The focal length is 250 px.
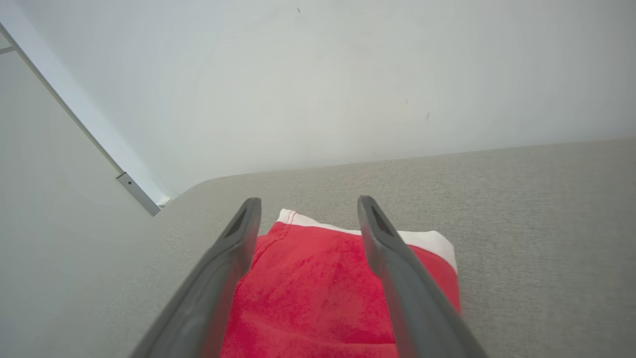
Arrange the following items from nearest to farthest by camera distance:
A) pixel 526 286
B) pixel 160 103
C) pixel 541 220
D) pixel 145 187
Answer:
pixel 526 286 < pixel 541 220 < pixel 160 103 < pixel 145 187

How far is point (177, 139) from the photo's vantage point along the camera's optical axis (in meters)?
0.790

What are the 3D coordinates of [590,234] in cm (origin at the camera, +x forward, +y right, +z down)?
(17.4, 20.7, 2.9)

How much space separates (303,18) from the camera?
449 millimetres

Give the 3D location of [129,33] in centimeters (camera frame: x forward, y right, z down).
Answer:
(61.8, -50.6, -43.9)

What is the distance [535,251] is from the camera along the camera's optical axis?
181 mm

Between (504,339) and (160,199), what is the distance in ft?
3.995

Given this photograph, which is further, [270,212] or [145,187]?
[145,187]

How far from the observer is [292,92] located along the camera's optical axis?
54.3cm

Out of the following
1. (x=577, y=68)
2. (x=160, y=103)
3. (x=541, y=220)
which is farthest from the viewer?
(x=160, y=103)

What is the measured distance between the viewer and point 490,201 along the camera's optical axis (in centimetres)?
23.9

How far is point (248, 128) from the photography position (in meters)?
0.650

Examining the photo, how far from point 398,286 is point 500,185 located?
0.253m

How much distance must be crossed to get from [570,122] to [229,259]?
0.553m

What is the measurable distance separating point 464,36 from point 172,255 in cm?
59.4

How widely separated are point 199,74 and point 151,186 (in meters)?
0.653

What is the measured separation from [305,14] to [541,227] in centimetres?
49.0

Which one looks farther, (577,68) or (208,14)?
(208,14)

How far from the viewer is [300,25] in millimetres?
458

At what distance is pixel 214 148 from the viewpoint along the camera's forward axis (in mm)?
745

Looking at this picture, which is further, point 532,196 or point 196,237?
point 196,237

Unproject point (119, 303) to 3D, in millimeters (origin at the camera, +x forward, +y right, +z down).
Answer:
(355, -302, 160)

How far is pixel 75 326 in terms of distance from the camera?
1.182 ft
